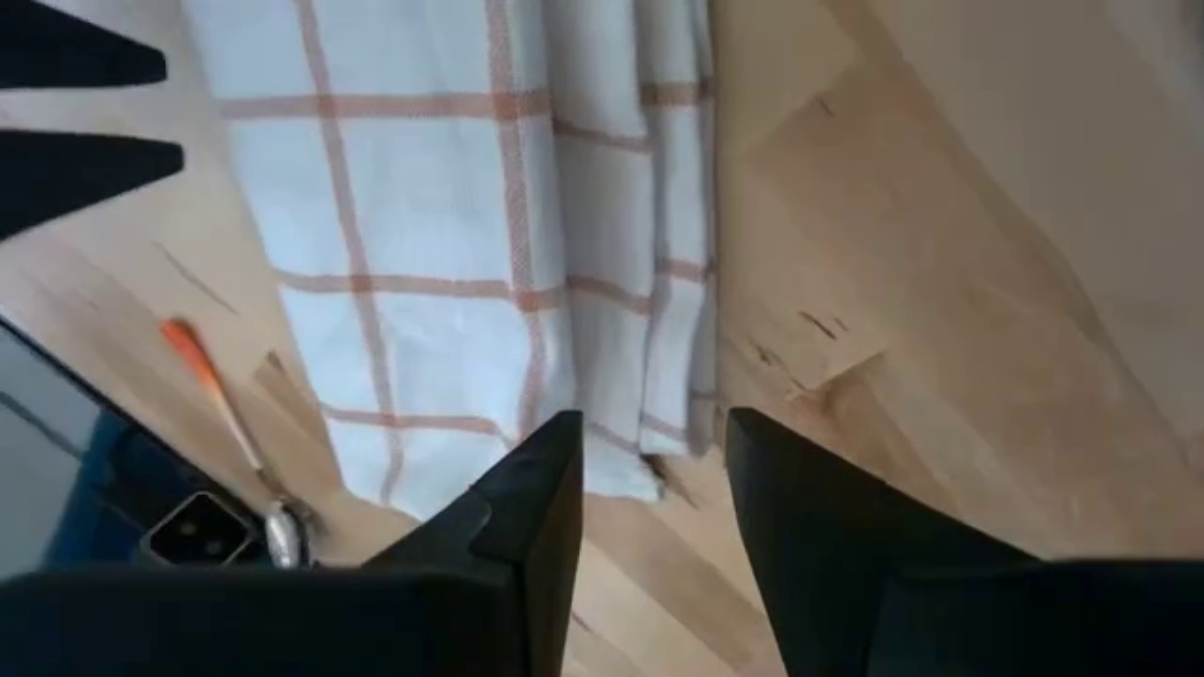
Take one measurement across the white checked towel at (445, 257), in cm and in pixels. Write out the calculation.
True size ≈ 14.8 cm
Edges: (270, 260), (712, 253)
Apparent size = √((712 − 270)² + (260 − 253)²) = 442 px
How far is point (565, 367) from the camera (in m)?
0.196
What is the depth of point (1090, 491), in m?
0.212
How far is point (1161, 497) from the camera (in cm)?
20.5
